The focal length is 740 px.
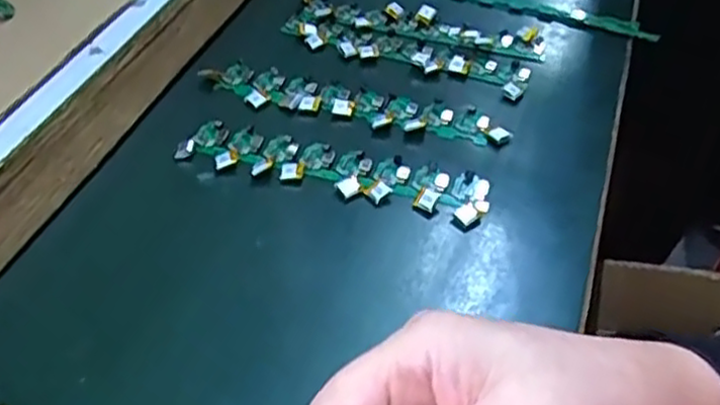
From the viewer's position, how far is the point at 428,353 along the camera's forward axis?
0.750 feet

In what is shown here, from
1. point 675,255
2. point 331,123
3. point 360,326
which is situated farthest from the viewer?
point 675,255

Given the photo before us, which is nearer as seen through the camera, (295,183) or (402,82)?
(295,183)

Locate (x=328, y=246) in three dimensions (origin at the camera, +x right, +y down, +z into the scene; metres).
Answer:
(-0.021, 0.029, 0.485)

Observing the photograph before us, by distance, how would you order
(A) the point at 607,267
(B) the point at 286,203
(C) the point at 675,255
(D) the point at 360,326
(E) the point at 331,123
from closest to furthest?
1. (D) the point at 360,326
2. (B) the point at 286,203
3. (E) the point at 331,123
4. (A) the point at 607,267
5. (C) the point at 675,255

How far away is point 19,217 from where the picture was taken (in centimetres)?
46.3

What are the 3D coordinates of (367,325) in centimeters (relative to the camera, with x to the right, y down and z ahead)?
(0.4, 7.3, 43.5)

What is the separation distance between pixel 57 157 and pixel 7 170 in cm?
4.2

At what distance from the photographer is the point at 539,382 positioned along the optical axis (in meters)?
0.218

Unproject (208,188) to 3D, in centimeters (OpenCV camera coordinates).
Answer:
(-10.8, -1.0, 52.8)

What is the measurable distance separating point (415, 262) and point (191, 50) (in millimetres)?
281

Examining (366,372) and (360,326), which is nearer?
(366,372)

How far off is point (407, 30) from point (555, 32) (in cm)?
13.6

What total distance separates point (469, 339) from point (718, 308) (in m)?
0.500

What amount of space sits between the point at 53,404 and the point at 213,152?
217 millimetres

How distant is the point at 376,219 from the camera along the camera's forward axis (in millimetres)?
501

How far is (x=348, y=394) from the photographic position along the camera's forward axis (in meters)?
0.233

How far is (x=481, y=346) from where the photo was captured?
23.0 centimetres

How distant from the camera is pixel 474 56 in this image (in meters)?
0.632

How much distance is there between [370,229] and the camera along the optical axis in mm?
496

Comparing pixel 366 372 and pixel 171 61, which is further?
pixel 171 61

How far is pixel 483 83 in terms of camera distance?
1.991 ft

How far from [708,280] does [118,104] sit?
0.505 m
